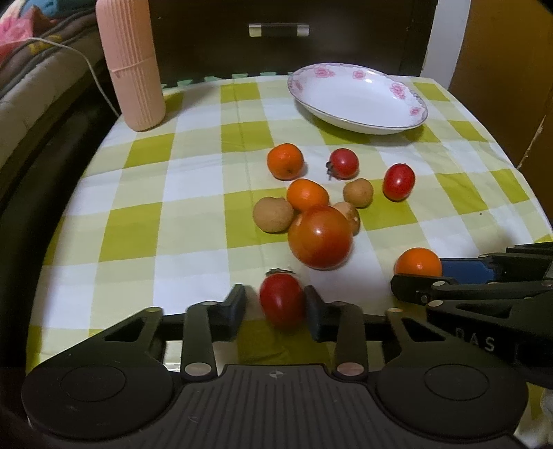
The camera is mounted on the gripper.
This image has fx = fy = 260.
1. With the gripper opened to 2 cm, will the large tomato at (319,236) fit between the fingers? (yes/no)
No
2. farther from camera: the tall pink ribbed case at (137,89) or the yellowish fruit at (273,214)?
The tall pink ribbed case
3. I'd like to know the distance between the large tomato at (319,236) and the tall pink ribbed case at (137,89).
25.9 cm
